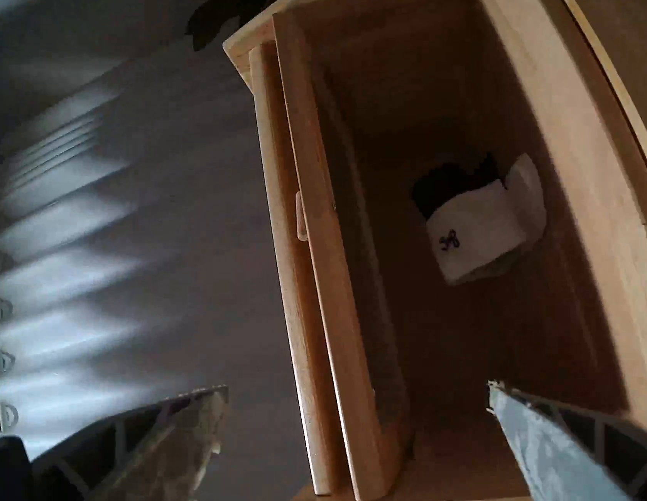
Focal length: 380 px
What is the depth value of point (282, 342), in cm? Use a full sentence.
Along the camera's viewing axis, point (282, 342) is 112.5 cm out.

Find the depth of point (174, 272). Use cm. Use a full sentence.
Measured from the camera, point (174, 272) is 132.2 cm away.

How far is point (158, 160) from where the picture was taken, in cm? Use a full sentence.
The distance between the lens and point (158, 160) is 146.2 cm.

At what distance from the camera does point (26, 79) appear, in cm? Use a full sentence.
Point (26, 79) appears at a camera distance of 161.9 cm.

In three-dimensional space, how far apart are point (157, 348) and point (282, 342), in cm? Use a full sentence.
The 3D distance between point (157, 348) and point (282, 342) comes to 46.9 cm.

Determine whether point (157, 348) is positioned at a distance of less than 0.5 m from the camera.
No

